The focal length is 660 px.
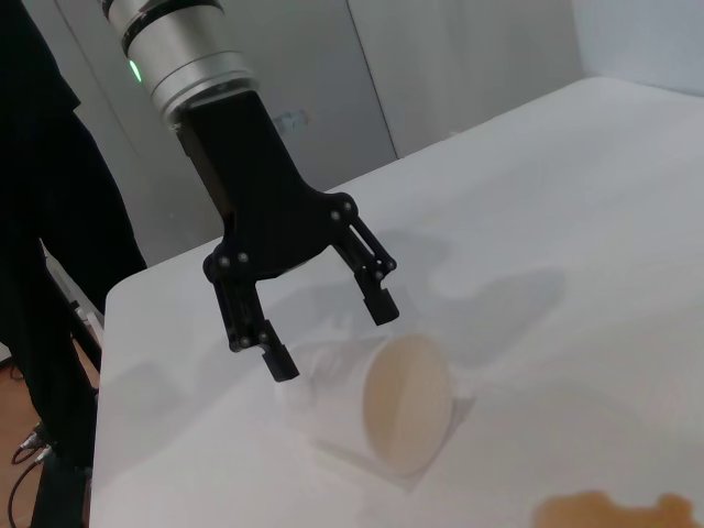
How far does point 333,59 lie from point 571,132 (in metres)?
1.467

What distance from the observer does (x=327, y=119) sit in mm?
2110

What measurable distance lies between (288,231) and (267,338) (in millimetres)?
62

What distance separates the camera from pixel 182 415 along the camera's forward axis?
0.470 meters

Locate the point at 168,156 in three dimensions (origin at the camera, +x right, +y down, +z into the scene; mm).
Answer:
(-577, -331, 2025)

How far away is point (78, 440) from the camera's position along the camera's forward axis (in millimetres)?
1506

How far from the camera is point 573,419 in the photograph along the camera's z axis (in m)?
0.362

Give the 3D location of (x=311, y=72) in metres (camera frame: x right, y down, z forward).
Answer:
(-0.145, -0.590, 2.032)

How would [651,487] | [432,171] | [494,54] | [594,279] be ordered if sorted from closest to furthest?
[651,487] < [594,279] < [432,171] < [494,54]

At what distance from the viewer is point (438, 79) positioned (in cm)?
165.3

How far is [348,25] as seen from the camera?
1993 mm

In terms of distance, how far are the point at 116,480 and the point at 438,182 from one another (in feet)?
1.334

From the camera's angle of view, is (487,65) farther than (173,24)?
Yes

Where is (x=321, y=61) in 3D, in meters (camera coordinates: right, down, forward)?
(-0.114, -0.620, 2.022)

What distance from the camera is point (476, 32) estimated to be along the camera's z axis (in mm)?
1382

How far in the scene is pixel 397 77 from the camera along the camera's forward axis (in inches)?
74.58

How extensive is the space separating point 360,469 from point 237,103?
210mm

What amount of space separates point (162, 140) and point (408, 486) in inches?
71.81

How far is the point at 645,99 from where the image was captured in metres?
0.688

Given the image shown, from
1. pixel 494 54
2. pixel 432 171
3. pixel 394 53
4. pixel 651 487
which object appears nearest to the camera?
pixel 651 487

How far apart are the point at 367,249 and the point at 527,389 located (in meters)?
0.127

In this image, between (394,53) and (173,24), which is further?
(394,53)
